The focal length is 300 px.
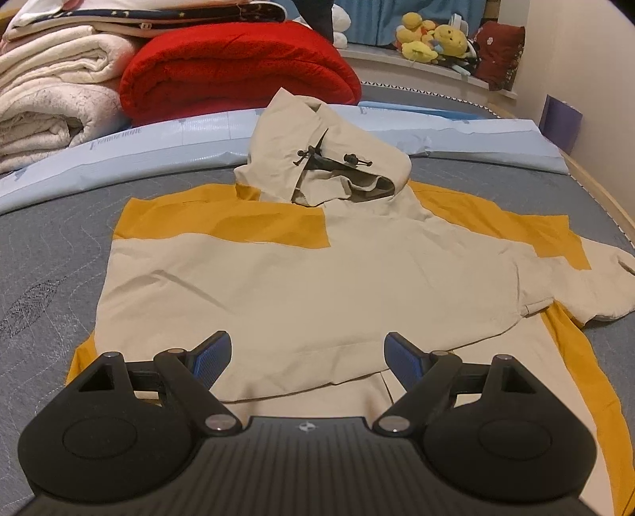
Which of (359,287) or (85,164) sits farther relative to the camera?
(85,164)

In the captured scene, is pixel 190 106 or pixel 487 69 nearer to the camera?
pixel 190 106

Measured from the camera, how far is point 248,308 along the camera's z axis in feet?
0.901

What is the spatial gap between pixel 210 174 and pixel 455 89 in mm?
1166

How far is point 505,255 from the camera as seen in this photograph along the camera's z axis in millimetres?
363

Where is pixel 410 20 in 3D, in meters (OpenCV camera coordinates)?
(0.457, -1.127, 0.953)

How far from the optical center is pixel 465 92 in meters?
1.030

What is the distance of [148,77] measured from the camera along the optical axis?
0.473m

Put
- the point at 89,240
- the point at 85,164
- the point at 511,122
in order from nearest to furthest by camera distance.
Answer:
the point at 89,240 < the point at 85,164 < the point at 511,122

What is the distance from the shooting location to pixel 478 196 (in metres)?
0.484

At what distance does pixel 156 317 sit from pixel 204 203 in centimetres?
18.5

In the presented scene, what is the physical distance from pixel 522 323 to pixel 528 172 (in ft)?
1.933

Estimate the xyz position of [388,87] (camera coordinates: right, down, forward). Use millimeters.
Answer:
(303, -695, 980)

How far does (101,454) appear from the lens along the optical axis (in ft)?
0.126

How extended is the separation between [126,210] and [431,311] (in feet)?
1.353

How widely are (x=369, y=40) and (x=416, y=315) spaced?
1753 millimetres

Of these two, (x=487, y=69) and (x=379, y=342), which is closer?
(x=379, y=342)

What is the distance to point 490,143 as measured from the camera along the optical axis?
25.22 inches

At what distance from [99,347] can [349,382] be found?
0.751ft

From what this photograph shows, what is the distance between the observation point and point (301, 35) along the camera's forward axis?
1.757 ft

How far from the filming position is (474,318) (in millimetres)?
285

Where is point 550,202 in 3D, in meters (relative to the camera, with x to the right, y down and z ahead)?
(0.577, -0.147, 0.525)

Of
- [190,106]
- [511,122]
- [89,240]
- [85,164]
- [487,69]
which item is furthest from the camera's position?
[487,69]
